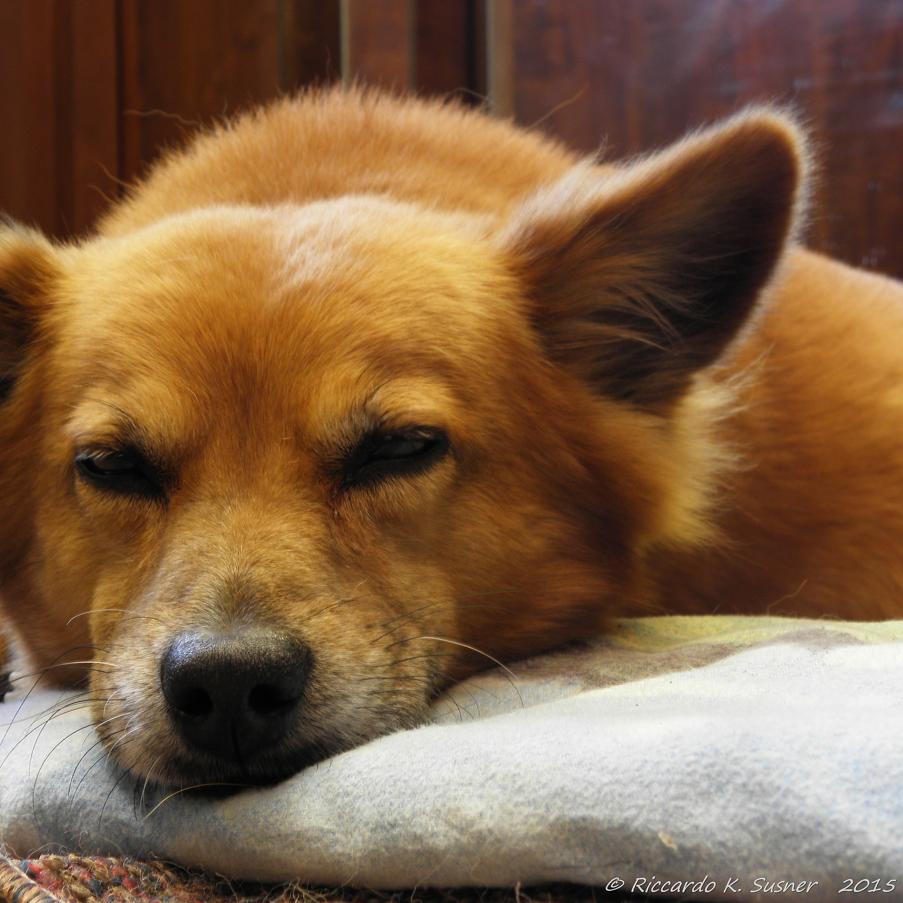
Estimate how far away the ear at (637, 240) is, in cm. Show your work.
Edges: (508, 255), (808, 155)
Actual span: about 9.0 cm
Apparent span = sqrt((808 - 508)^2 + (255 - 155)^2) = 316 px
Focal length: about 2290 px
Depth = focal length * actual span / apparent span = 2290 * 9.0 / 316 = 65.2 cm
